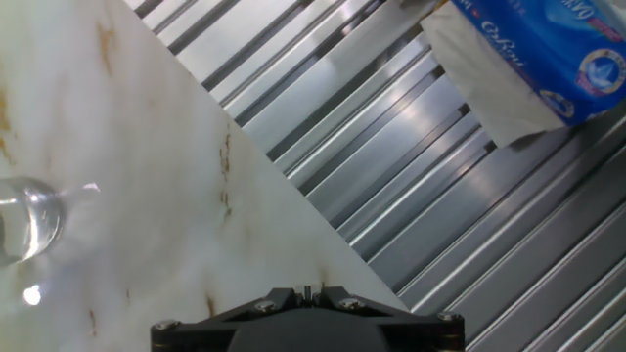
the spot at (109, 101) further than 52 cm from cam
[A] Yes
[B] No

B

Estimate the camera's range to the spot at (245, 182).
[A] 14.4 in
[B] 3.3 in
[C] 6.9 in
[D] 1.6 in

A

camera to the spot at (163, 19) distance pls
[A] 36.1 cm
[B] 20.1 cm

A

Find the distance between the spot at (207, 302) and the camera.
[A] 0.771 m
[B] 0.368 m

B

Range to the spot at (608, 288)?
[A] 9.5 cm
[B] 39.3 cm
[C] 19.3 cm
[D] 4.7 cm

B

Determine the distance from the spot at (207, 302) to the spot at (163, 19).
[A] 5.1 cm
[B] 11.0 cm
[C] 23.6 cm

C

